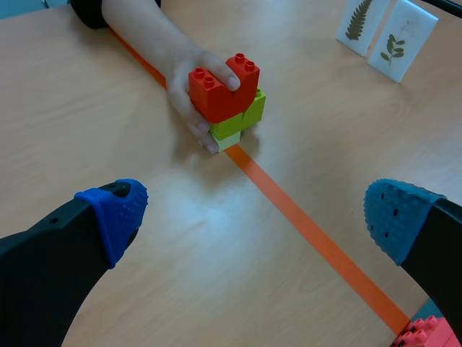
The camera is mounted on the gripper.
Prompt: Is the reddish studded block at (x=211, y=97)'s width bigger than 3 cm? (yes/no)
Response: yes

Prompt: Please compute the straight-line distance between the reddish studded block at (x=211, y=97) and the fern card at (x=363, y=14). Use cm. Round it. Leave out the unit.
Response: 32

Prompt: Estimate depth: the fern card at (x=363, y=14). Use cm. Round it. Leave out the unit.
Response: 42

